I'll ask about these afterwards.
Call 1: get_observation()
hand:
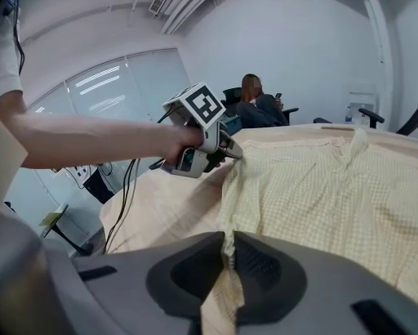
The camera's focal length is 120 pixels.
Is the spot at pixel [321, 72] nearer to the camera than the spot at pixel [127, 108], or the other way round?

spot at pixel [321, 72]

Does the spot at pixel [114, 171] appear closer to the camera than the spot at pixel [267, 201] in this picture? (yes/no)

no

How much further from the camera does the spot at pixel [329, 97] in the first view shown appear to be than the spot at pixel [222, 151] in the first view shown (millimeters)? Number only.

701

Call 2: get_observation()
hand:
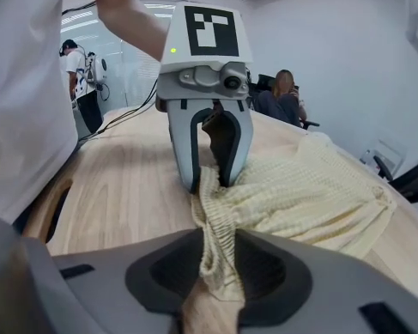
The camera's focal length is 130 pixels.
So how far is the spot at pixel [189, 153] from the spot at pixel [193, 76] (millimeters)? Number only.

78

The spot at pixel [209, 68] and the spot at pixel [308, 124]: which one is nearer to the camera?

spot at pixel [209, 68]

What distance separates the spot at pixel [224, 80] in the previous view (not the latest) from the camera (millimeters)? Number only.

1890

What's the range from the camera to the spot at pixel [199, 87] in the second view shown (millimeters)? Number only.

120

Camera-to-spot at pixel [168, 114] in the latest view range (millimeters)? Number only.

123

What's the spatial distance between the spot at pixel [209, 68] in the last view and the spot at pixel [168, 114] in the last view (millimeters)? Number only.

63

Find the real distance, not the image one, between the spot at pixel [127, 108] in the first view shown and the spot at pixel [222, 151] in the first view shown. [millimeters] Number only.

2357

